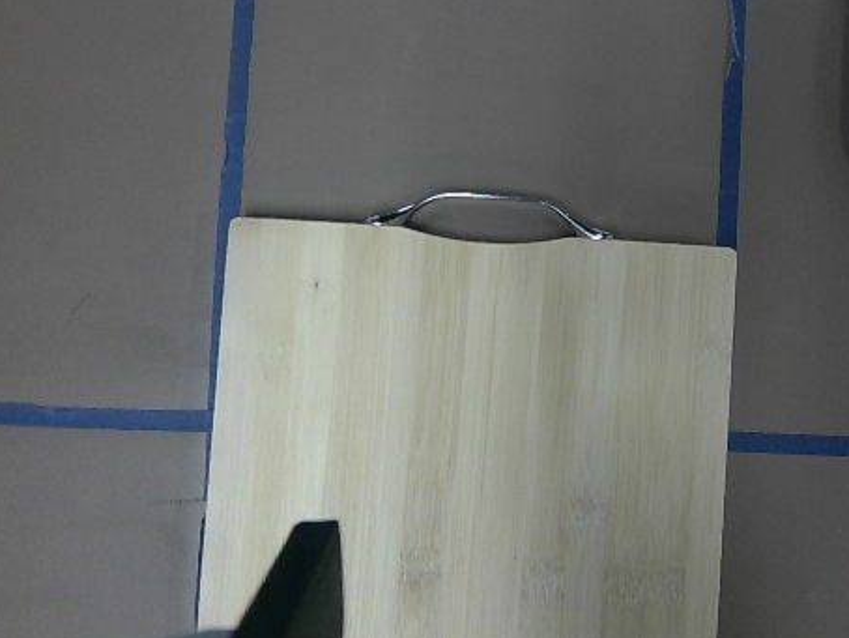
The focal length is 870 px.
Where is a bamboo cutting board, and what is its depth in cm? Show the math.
Location: (500, 412)
Opposite edges: (214, 442), (723, 475)
Size in pixels = √((723 - 214)² + (475 - 442)²) = 510 px
Physical size ≈ 24.0 cm
Distance = focal length × physical size / size in pixels = 870 × 24.0 / 510 = 40.9 cm
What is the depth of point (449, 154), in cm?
42.6
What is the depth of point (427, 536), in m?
0.406
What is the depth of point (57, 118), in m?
0.423
